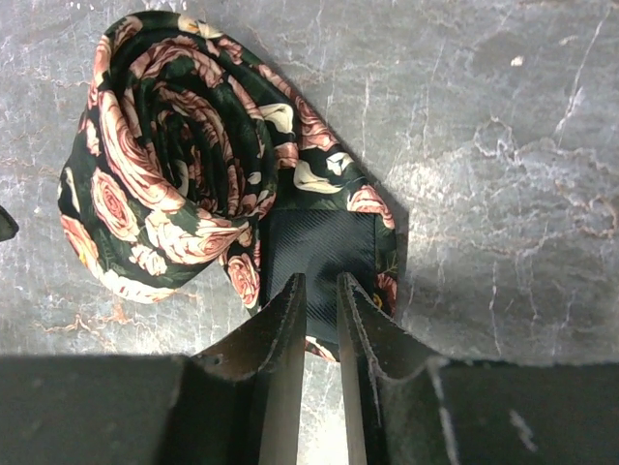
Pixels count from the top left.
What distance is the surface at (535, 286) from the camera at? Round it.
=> About 12 centimetres
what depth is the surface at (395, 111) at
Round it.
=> About 14 centimetres
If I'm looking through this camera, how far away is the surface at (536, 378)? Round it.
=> About 3 centimetres
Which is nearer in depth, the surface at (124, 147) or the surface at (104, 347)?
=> The surface at (124, 147)
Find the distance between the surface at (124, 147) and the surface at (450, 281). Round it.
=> About 11 centimetres
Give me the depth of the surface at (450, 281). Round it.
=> About 13 centimetres
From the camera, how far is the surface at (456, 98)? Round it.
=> About 13 centimetres
